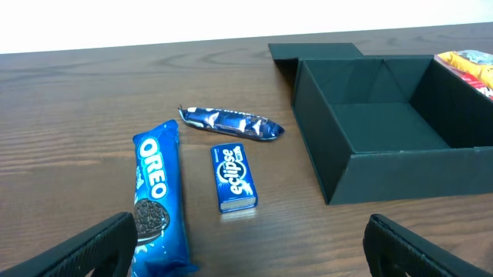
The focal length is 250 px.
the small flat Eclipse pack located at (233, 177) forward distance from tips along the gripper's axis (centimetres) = 15
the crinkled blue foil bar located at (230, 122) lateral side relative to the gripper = left
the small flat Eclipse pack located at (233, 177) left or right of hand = left
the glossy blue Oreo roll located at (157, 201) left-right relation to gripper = left
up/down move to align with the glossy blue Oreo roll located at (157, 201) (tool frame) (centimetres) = down: 7
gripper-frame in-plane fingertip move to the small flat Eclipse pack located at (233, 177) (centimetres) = left: 1, down: 8
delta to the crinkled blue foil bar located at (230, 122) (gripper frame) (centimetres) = left: 2, down: 5, forward: 23
